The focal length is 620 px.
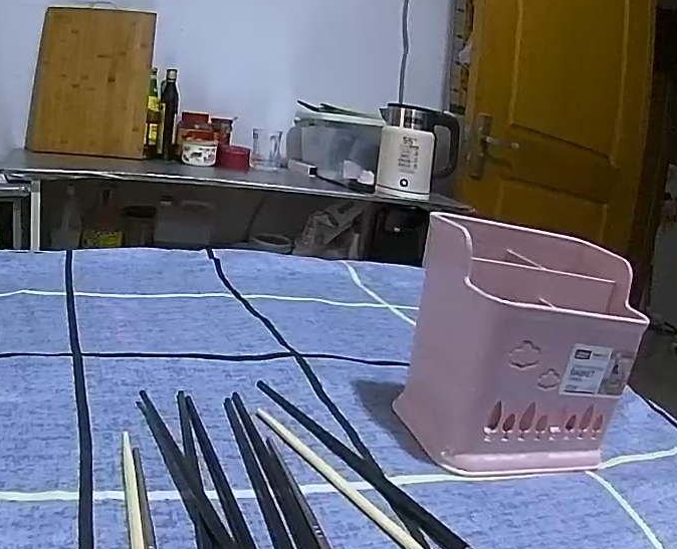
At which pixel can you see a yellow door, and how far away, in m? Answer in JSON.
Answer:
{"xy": [549, 43], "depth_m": 1.768}

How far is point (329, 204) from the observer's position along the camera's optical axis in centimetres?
179.6

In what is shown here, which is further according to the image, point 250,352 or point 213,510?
point 250,352

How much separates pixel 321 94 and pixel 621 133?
1.058 meters

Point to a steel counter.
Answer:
(228, 174)

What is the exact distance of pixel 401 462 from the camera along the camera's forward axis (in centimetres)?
36.0

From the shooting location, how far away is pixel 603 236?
208.7 cm

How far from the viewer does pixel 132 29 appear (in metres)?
1.585

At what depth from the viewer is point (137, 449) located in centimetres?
31.5

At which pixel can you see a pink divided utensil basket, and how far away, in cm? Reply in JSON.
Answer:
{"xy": [524, 354], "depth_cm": 35.8}

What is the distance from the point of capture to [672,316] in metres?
3.612

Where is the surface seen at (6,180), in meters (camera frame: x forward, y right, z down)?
(1.202, -0.703, -0.231)

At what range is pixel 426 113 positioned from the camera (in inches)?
62.17

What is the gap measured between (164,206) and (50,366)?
1.362 m

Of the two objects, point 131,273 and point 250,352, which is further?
point 131,273

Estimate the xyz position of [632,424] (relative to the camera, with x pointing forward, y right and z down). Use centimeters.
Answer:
(48.8, 26.5, 11.2)

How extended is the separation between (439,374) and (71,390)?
23.6 centimetres

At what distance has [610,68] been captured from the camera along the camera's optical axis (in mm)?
1902

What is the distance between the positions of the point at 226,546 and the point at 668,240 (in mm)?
3999

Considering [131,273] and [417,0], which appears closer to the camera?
[131,273]
